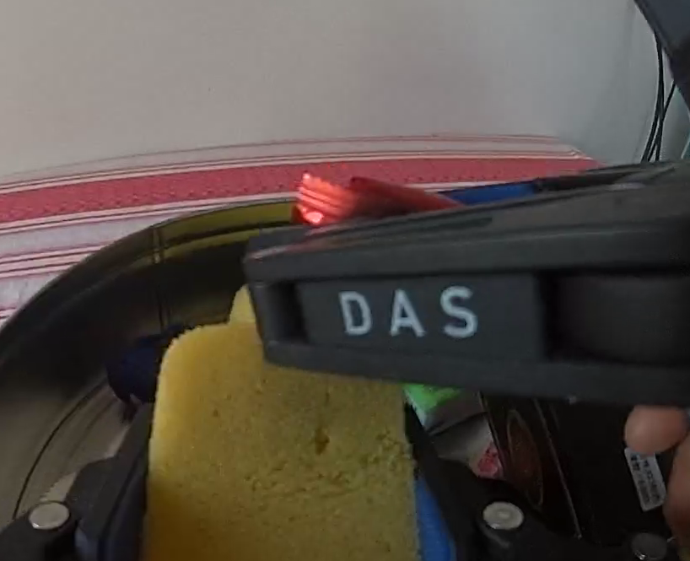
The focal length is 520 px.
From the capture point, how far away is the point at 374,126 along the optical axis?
0.495 meters

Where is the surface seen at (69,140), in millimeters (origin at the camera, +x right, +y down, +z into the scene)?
(-227, -120, 376)

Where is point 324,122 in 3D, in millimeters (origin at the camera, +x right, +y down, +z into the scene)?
(-17, -149, 471)

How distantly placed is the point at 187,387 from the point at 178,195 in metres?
0.291

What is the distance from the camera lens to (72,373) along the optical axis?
173mm

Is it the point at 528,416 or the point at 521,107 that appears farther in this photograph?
the point at 521,107

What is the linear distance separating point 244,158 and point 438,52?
22.3 centimetres

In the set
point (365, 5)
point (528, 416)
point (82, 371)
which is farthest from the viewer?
point (365, 5)

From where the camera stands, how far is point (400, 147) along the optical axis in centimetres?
49.0

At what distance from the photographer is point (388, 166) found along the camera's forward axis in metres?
0.451

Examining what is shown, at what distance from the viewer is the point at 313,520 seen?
3.43 inches

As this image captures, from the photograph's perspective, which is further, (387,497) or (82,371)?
(82,371)

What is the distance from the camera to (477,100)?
20.79 inches

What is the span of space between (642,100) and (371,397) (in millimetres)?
760

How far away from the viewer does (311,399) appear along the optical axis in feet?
0.325

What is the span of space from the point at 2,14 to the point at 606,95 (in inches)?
27.28

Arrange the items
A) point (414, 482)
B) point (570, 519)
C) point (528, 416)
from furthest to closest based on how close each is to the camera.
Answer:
point (528, 416), point (570, 519), point (414, 482)

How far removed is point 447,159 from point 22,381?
0.423 m

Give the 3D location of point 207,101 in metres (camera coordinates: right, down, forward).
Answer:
(-0.114, -0.154, 0.410)

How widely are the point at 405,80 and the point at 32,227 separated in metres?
0.361

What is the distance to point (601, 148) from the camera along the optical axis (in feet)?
2.176

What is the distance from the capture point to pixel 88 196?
34.8cm

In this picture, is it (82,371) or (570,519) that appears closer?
(570,519)
